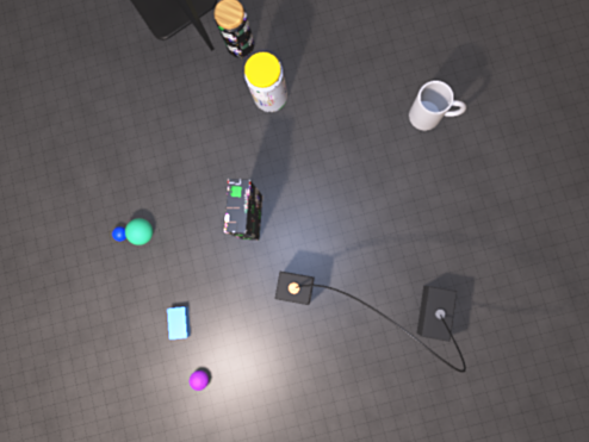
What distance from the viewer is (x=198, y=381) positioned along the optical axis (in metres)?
0.981

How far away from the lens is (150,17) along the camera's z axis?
1.106 metres

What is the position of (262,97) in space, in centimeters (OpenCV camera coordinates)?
(-6.4, -25.0, 97.8)

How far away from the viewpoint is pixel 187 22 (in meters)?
1.099

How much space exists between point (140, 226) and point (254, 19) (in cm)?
53.1

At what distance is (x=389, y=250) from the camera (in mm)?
1024

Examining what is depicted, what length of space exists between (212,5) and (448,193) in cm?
67.4

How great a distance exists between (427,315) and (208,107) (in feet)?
2.107

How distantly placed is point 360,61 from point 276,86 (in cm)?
24.1

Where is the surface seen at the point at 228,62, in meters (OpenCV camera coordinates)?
(-0.149, -0.358, 1.093)

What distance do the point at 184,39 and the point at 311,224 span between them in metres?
0.515

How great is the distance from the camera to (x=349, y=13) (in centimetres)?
108.7

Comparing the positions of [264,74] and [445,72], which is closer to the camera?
[264,74]

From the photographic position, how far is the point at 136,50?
1.110 m

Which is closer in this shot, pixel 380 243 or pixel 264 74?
pixel 264 74

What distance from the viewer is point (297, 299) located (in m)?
0.938

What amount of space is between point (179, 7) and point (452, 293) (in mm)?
863

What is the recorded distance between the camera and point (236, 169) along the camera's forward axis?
1.064 m

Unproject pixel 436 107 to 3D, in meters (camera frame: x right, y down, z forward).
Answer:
(0.307, -0.244, 1.047)

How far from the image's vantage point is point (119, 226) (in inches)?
41.13
